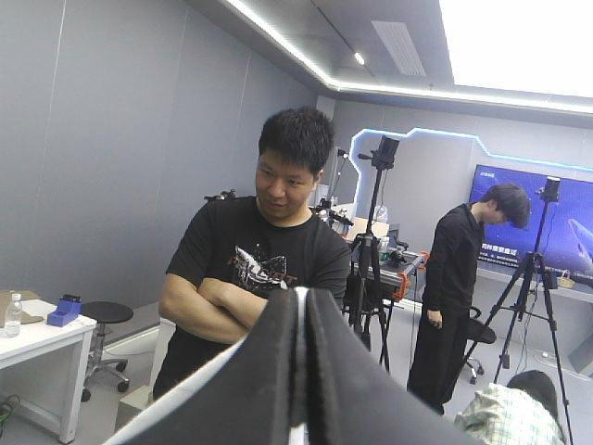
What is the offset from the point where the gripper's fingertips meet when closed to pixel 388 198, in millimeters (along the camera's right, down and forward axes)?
(908, -55, 4331)

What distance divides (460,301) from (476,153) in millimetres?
2051

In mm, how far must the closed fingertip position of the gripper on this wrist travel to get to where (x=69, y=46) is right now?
2734

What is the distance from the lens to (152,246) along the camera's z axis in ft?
10.741

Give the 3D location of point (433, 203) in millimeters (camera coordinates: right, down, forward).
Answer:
(1283, 21, 4269)

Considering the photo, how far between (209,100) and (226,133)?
340 millimetres

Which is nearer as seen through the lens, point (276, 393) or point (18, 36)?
point (276, 393)

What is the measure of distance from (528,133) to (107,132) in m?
3.386

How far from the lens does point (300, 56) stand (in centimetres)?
394.3

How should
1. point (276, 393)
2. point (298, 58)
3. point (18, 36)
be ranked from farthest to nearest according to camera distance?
point (298, 58) → point (18, 36) → point (276, 393)

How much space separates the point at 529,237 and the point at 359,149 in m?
1.719

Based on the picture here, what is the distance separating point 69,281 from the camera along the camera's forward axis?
2760mm

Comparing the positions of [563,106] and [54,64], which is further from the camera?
[563,106]

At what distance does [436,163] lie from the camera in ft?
14.072

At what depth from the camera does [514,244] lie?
3.885m

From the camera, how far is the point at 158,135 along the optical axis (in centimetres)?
309.4

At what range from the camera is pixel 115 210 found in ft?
9.597

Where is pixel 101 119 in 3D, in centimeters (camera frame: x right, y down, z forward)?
(-113.1, -47.9, 269.2)

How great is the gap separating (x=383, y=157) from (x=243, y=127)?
2233 millimetres

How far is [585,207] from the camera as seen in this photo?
148.92 inches

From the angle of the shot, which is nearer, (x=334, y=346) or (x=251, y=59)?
(x=334, y=346)

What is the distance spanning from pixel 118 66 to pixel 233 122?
1.182 meters

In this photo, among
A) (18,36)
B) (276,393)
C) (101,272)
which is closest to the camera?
(276,393)

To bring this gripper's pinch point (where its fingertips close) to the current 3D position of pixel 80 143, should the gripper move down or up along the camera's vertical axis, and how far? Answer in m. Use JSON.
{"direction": "up", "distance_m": 0.360}

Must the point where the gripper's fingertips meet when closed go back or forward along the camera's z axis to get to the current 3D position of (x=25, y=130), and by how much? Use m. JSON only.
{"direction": "forward", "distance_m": 2.210}

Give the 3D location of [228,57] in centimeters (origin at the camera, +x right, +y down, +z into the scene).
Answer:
(-51.5, -111.2, 354.2)

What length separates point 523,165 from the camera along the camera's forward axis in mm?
3978
